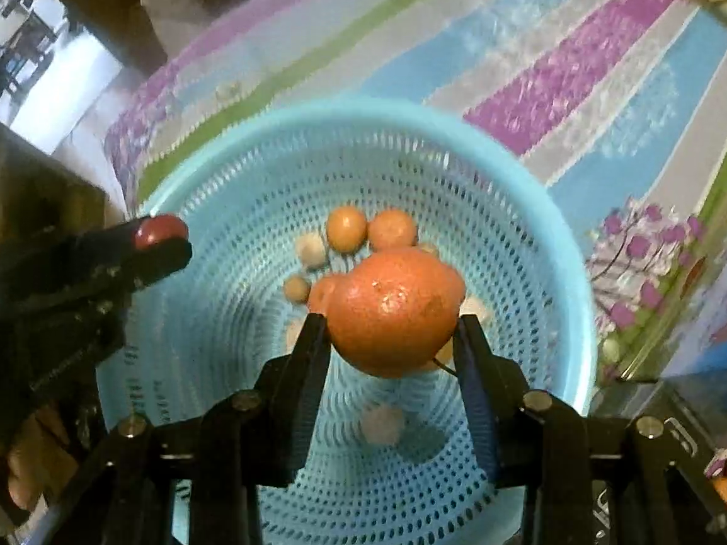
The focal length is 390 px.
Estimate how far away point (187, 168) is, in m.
0.29
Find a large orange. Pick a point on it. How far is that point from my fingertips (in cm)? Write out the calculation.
Where the fingertips would meet: pixel (388, 341), depth ≈ 12.9 cm
Large orange: pixel (392, 314), depth ≈ 10.6 cm
Forward = object depth - fingertip depth = 10.6 - 12.9 = -2.3 cm
Right of the fingertips ≈ 0.1 cm
Down from the fingertips ≈ -1.5 cm
Distance = sqrt(forward^2 + right^2 + down^2) = sqrt((-2.3)^2 + 0.1^2 + (-1.5)^2) = 2.7 cm
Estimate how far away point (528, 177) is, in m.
0.23
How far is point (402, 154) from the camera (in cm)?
29.4
